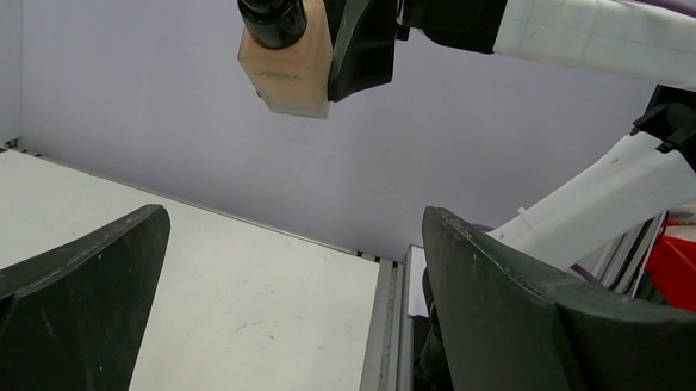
how far is the hand from the black cap at the finger tips
(Unit: cm)
Answer:
7.2 centimeters
Question for the scene: gripper goes 4 centimeters ahead in its facing direction — is the bottle still beyond it? (yes/no)
Answer:
yes
Give the horizontal offset in the image from the fingertips to the bottle. (Unit: cm)
Answer:
left: 0.4 centimeters
